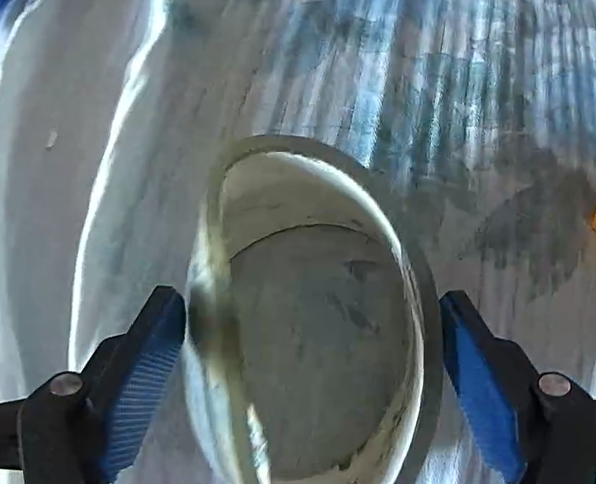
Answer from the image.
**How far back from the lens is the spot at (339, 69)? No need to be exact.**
165 mm

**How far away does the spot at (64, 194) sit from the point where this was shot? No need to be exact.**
147 mm

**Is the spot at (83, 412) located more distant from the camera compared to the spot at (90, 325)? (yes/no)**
No

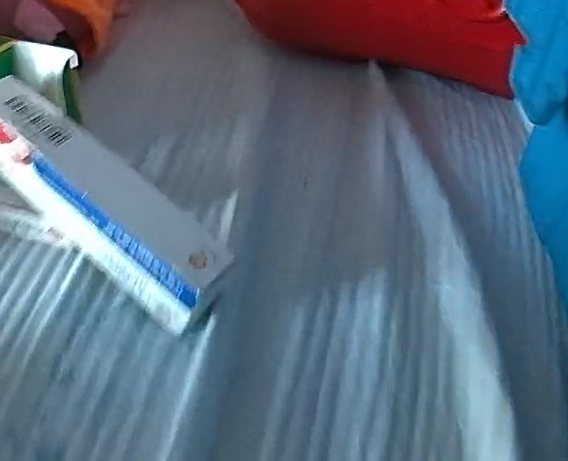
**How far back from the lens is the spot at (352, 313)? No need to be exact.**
199 mm

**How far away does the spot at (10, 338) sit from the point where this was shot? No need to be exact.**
170 mm

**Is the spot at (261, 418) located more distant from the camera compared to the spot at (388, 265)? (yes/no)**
No

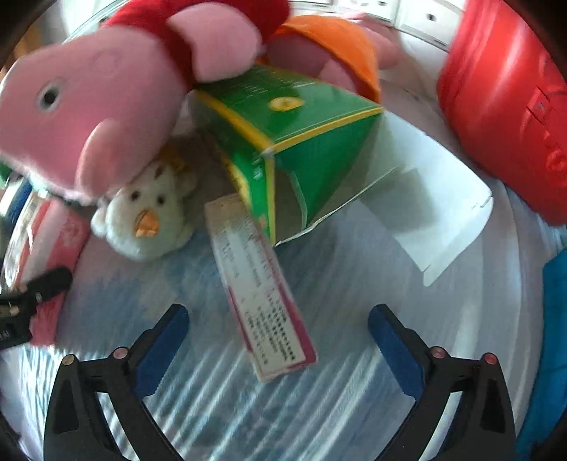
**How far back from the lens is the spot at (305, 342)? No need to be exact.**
100 mm

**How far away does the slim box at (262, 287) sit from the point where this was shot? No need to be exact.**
110 mm

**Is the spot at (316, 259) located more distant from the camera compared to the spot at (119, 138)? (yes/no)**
Yes

